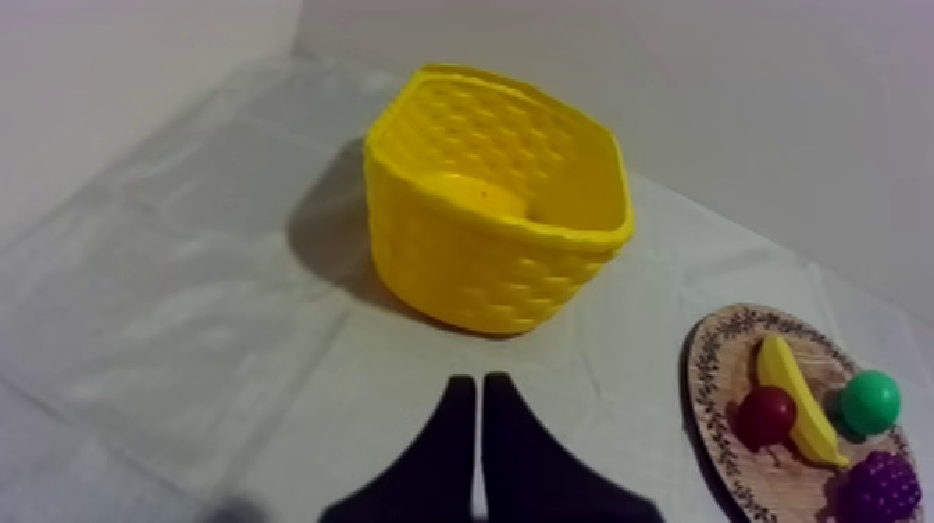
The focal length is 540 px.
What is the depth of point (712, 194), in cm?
70.3
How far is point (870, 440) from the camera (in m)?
0.406
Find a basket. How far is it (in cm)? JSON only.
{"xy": [498, 189], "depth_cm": 53.5}
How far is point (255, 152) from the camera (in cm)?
49.6
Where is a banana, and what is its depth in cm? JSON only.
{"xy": [776, 366], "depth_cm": 41.8}
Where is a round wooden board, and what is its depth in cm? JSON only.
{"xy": [780, 487], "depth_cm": 34.1}
